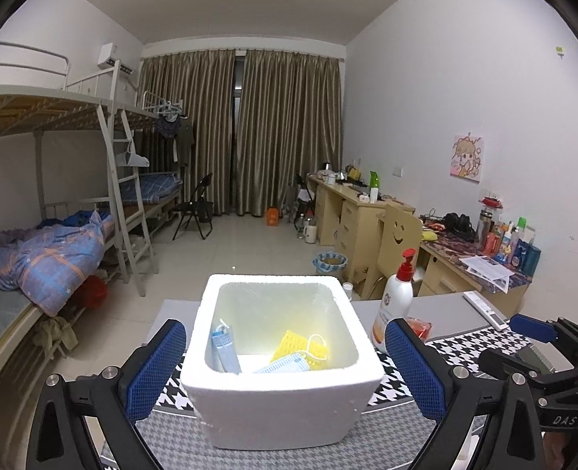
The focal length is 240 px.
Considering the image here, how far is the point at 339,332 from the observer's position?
0.835 feet

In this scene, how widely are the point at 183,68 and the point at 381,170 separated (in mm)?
3292

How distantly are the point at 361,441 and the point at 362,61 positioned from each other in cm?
379.4

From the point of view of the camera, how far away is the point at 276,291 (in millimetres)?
311

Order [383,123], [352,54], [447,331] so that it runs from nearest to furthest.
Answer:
[447,331] → [383,123] → [352,54]

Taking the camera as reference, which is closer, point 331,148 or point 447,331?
point 447,331

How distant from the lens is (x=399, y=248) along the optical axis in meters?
1.227

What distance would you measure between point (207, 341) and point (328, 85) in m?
4.085

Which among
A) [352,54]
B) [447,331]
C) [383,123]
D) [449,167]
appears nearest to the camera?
[447,331]

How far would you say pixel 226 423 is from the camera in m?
0.173

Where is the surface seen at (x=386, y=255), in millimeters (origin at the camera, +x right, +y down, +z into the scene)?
(584, 115, 1360)

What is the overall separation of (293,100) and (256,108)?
0.594 meters

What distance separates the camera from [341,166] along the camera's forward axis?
3764 millimetres

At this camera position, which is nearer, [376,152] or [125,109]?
[125,109]

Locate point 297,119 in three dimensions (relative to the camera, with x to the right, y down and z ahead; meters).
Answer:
(0.133, -1.802, 3.462)

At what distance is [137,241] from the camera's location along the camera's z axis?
1.963 meters

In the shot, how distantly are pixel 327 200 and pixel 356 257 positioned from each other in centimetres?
91.8

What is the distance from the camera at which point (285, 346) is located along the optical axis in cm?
30.0

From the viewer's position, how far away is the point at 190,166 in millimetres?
3439

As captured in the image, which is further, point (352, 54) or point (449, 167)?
point (352, 54)

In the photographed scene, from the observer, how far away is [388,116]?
2.261m

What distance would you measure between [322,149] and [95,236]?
11.091 feet

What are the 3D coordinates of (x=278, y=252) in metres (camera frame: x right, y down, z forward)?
(-0.119, 0.186, 2.626)
